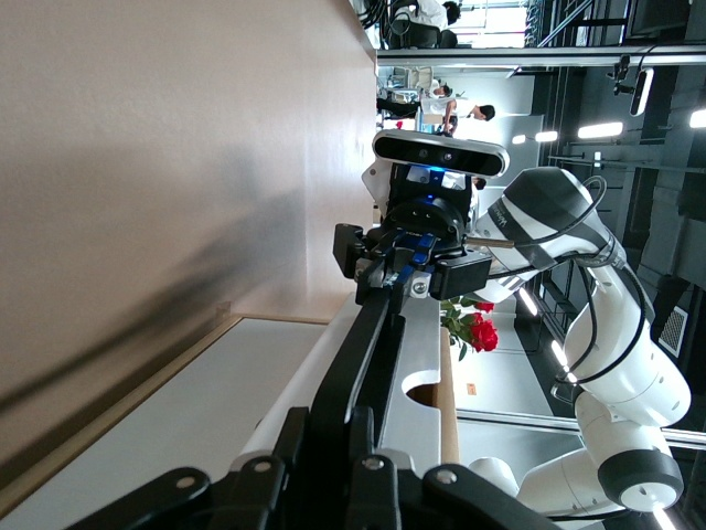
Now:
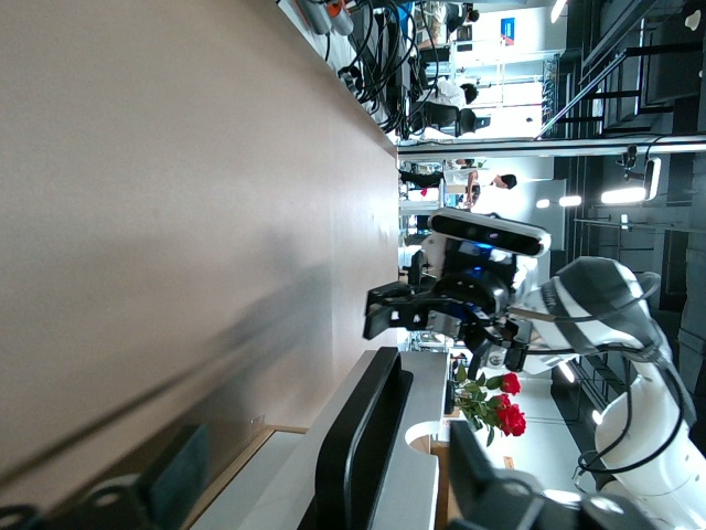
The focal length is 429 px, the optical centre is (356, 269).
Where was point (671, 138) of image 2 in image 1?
[666, 48]
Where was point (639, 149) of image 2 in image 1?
[632, 60]
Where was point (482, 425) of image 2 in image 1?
[455, 341]
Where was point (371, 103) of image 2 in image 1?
out of view
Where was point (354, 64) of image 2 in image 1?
out of view
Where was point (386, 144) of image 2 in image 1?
[365, 44]
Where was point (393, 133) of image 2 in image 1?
[372, 28]
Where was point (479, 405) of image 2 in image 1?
[453, 322]
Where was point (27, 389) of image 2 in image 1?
out of view
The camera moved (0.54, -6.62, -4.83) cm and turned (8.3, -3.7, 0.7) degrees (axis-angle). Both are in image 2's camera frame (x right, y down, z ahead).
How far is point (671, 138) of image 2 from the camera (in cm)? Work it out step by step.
In image 1: (666, 48)
Lens distortion: small
Corrected for the turn = (666, 48) rotated by (-8.3, 3.7, -0.7) degrees = (686, 109)
Shift in y = 109 - 138 = -29 px
Pixels from centre = 109 - 269 = -160 px
Depth = (focal length · move down - pixels from centre · move ahead) / shift = (429 · (-6.62) - (-160) · (-4.83)) / (-29) = (-2839.98 - 772.8) / (-29) = -3612.78 / (-29) = 124.6 cm
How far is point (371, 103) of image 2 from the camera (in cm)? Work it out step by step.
In image 1: out of view, so can't triangulate
Estimated depth ≈ 94.5 cm
